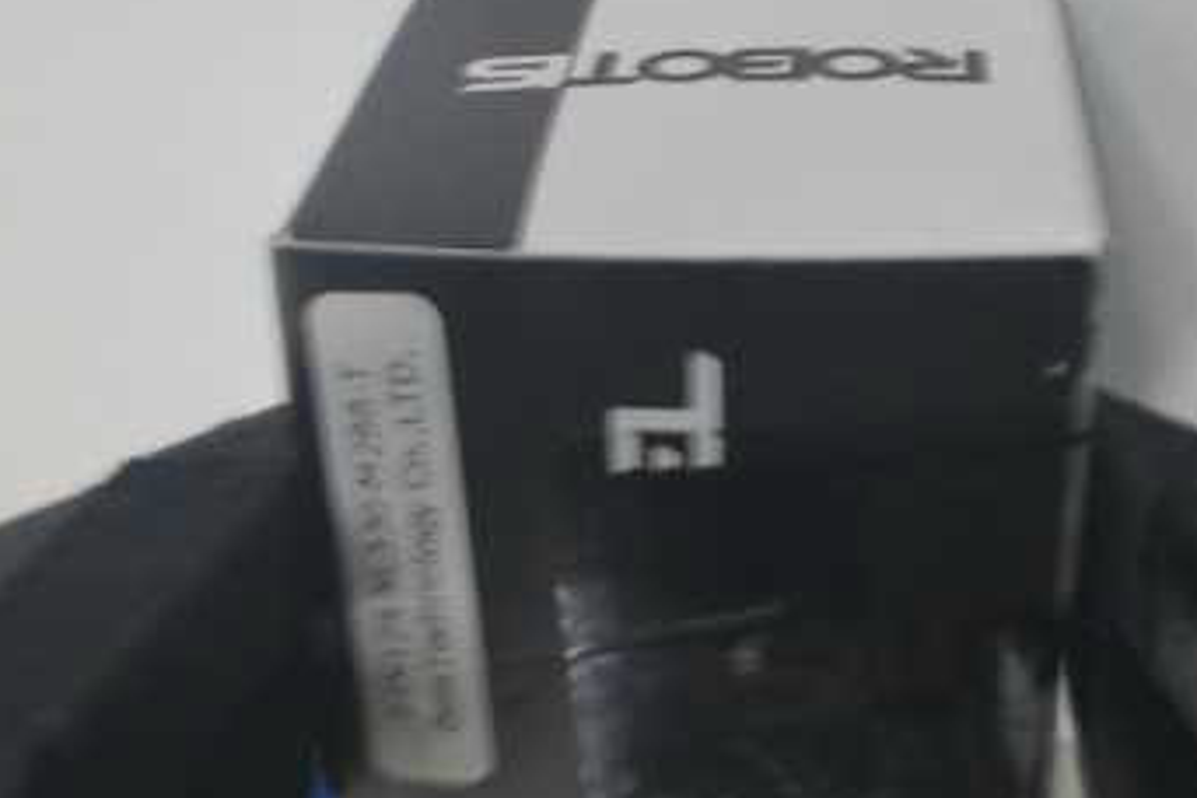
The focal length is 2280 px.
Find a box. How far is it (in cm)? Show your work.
Location: (691, 271)
Edges: (323, 497), (1079, 497)
Apparent size = 1079 - 323 = 756 px
Actual size ≈ 4.4 cm
Distance = focal length · actual size / apparent size = 2280 · 4.4 / 756 = 13.3 cm
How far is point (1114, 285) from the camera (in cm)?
18.5
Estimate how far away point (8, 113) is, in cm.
18.6
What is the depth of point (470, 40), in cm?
15.7
